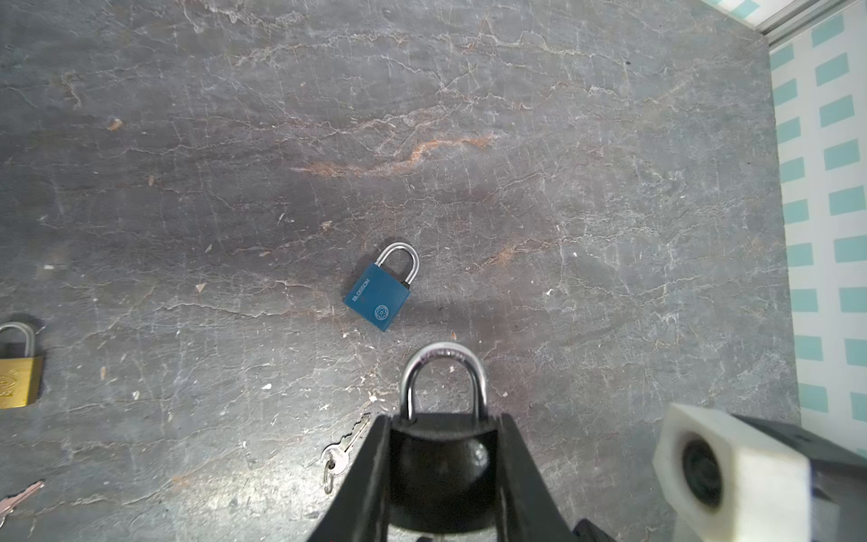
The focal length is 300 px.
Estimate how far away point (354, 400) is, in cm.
22.1
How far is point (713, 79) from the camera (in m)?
0.403
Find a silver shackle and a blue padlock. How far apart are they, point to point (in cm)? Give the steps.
Silver shackle: at (407, 403), depth ≈ 9.1 cm
Blue padlock: at (377, 296), depth ≈ 22.1 cm
Difference across the image ≈ 3.9 cm
Depth difference = 22.1 − 9.1 = 13.0 cm
Straight-line distance = √(difference across the image² + depth difference²) = √(3.9² + 13.0²) = 13.6 cm
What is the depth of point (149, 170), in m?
0.200
